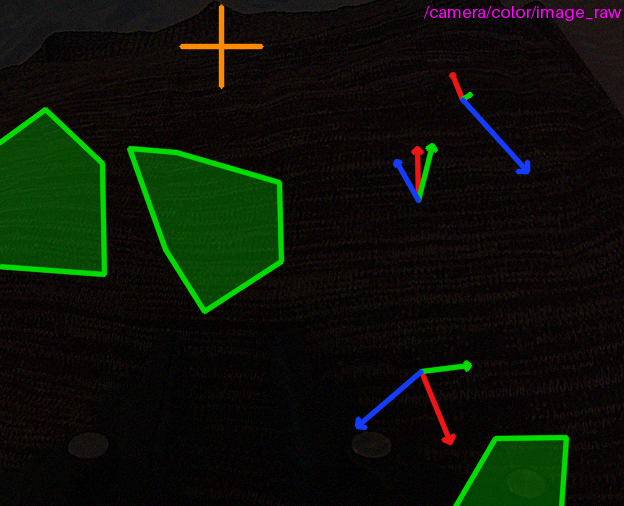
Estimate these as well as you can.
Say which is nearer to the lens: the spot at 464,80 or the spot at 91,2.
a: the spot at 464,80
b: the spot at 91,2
a

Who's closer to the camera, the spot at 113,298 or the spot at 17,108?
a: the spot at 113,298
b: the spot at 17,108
a

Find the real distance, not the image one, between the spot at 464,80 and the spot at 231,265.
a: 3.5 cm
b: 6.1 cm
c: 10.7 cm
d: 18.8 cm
c

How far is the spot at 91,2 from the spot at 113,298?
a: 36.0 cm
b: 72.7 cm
a

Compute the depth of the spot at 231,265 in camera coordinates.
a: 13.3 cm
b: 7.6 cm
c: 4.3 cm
a

